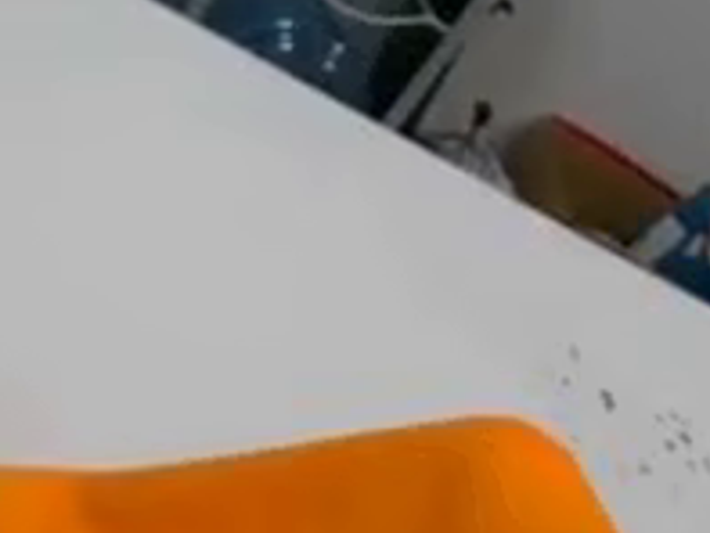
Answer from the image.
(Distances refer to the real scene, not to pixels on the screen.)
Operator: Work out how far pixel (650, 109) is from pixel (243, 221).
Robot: Around 1.902 meters
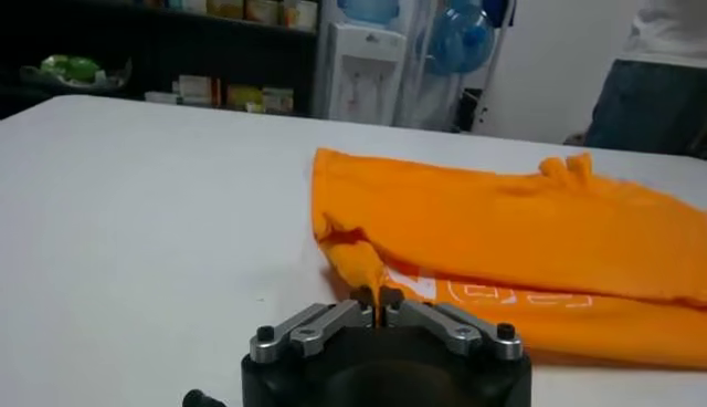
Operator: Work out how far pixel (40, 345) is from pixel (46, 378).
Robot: Around 0.024 meters
